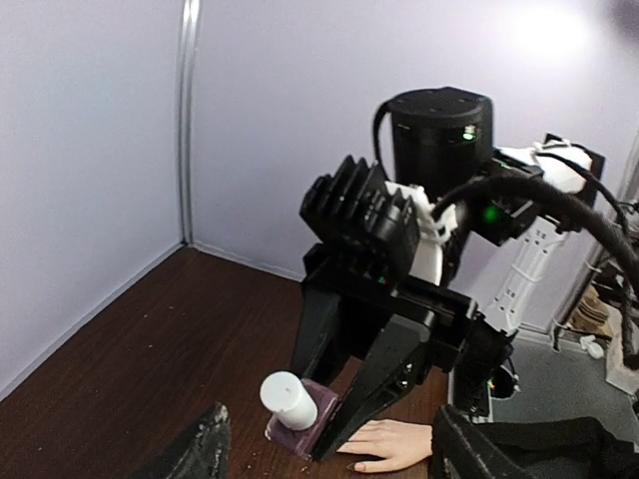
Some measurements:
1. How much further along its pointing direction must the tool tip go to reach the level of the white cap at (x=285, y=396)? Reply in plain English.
The remaining forward travel before the fingers are even with the white cap at (x=285, y=396) is 0.016 meters.
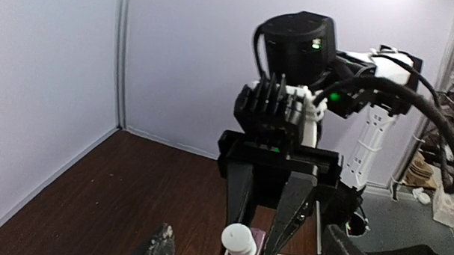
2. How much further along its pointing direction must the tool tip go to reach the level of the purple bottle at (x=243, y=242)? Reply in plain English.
The remaining forward travel before the fingers are even with the purple bottle at (x=243, y=242) is 0.014 meters.
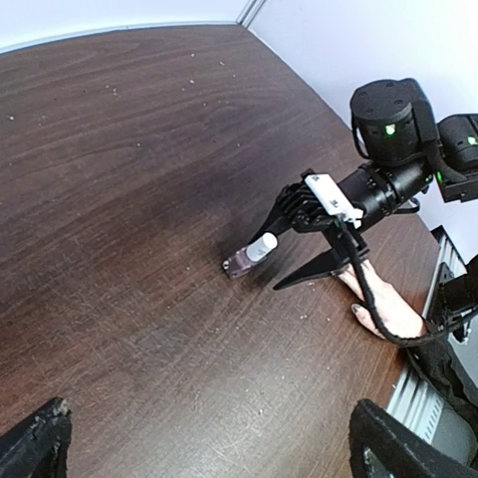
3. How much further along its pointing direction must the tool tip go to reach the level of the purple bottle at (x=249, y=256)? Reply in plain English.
The remaining forward travel before the fingers are even with the purple bottle at (x=249, y=256) is 0.232 meters.
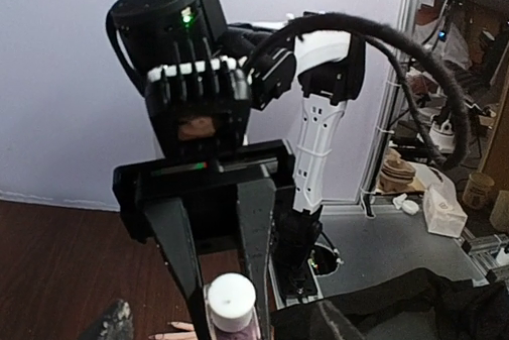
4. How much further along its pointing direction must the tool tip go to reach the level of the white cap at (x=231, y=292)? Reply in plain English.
The remaining forward travel before the fingers are even with the white cap at (x=231, y=292) is 0.011 meters.
